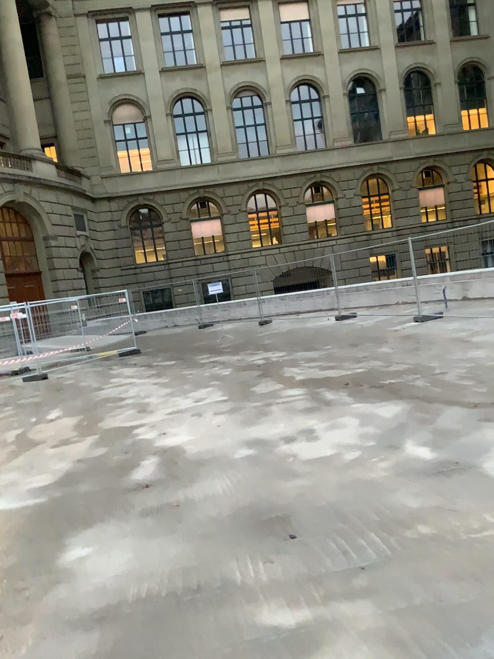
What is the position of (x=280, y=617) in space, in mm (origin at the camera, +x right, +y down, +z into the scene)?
(148, 1267, 2340)

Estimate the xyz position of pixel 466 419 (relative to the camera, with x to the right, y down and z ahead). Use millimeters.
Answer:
(1890, 836, 4691)

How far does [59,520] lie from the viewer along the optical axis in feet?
12.6

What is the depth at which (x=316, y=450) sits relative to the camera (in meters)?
4.50

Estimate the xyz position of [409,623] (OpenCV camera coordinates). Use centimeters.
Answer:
(65, 120, 218)

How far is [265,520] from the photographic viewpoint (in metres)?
3.37

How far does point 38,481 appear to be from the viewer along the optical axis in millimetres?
4699

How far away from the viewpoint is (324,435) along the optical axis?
4.88 m

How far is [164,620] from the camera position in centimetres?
245

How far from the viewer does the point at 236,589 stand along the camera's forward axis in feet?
8.59

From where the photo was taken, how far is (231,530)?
3291 mm

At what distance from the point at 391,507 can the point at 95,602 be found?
1735 millimetres

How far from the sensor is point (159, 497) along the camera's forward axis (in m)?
4.01

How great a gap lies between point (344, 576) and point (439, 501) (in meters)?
0.94
